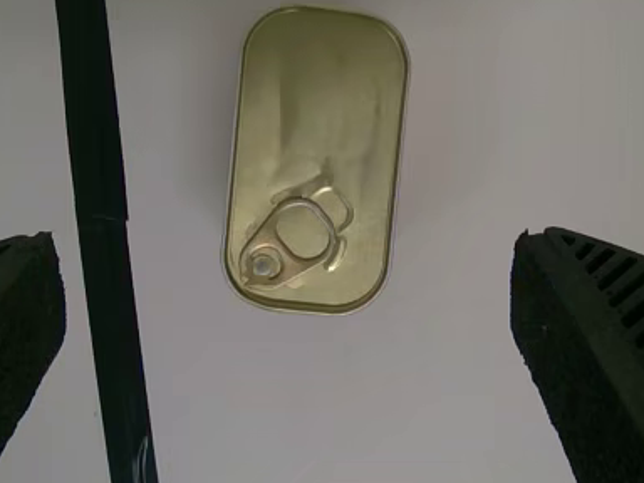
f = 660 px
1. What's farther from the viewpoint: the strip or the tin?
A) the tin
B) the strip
B) the strip
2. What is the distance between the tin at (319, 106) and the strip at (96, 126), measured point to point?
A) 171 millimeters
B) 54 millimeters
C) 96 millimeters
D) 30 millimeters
C) 96 millimeters
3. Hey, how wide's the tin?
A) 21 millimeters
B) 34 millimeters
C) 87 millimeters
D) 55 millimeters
D) 55 millimeters
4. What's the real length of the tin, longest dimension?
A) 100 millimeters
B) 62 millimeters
A) 100 millimeters
